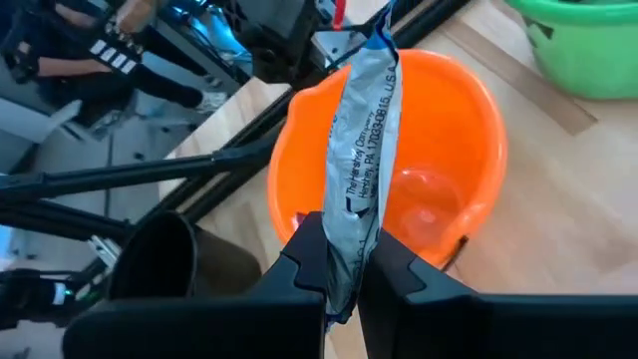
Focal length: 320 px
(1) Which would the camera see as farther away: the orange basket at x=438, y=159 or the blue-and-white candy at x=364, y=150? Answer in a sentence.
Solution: The orange basket is further.
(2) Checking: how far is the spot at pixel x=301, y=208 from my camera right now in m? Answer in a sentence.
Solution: The camera is 0.26 m from the spot at pixel x=301, y=208.
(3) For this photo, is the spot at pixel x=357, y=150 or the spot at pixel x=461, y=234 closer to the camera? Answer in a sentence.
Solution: It's the spot at pixel x=357, y=150.
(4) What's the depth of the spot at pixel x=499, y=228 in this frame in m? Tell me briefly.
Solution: About 0.28 m from the camera.
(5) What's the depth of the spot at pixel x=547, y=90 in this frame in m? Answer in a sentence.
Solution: It's roughly 0.30 m from the lens.
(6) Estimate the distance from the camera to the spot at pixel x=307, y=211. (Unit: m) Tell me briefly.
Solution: Approximately 0.27 m.
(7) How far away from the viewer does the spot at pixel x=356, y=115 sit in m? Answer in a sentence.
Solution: It's 0.08 m away.
